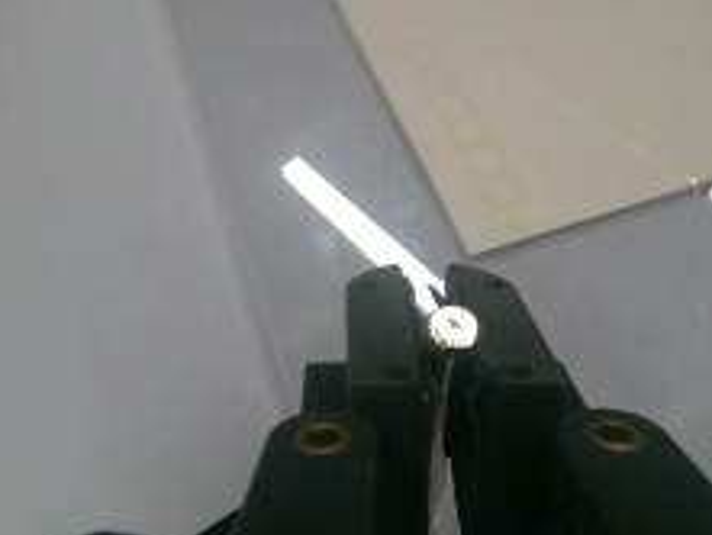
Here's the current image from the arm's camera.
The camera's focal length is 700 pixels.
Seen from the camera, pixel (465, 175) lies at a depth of 173mm.
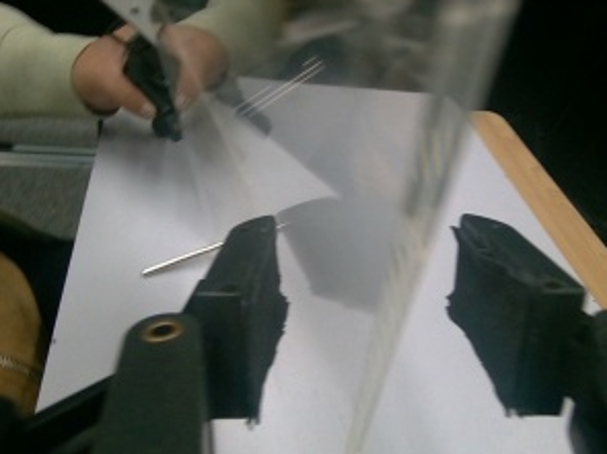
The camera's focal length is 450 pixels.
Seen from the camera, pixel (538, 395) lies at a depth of 73mm.
